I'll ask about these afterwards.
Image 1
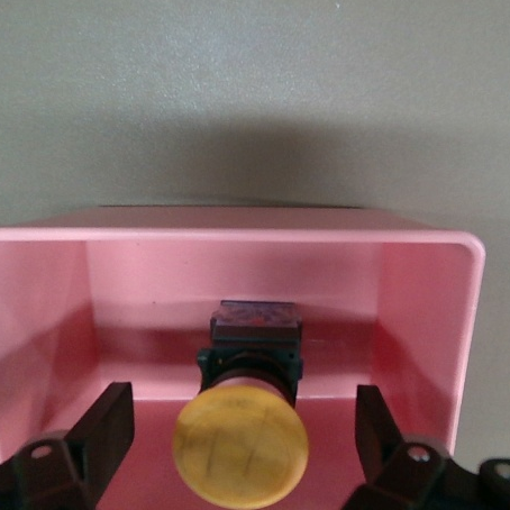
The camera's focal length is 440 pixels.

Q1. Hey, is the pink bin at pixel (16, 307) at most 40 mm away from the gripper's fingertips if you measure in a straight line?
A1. No.

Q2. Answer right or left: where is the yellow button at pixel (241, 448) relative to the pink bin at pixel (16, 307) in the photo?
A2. right

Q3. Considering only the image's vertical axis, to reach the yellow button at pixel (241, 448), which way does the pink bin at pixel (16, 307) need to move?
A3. down

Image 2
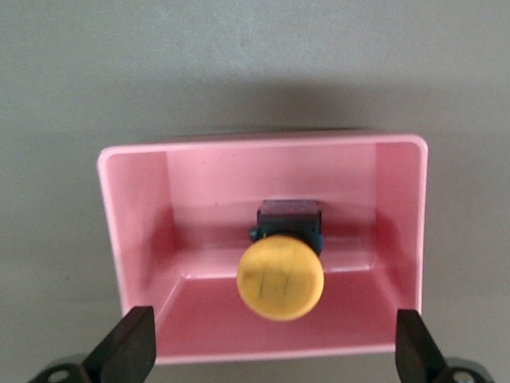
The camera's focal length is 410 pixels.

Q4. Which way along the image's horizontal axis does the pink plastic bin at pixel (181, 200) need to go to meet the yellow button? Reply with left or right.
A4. right

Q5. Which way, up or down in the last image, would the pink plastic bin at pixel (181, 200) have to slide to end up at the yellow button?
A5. down

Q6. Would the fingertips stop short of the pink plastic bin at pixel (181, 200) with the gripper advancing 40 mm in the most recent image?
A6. Yes.

